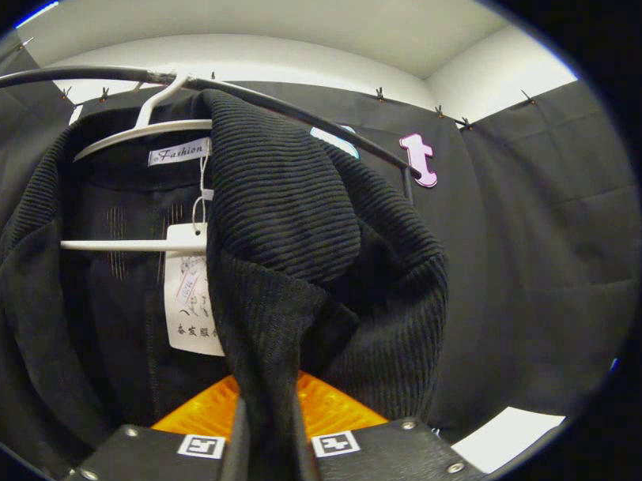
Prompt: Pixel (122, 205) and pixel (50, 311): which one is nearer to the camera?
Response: pixel (50, 311)

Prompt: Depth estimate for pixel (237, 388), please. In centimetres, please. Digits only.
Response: 9.7

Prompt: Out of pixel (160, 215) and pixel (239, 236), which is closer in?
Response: pixel (239, 236)

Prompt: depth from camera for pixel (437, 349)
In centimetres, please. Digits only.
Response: 11.4

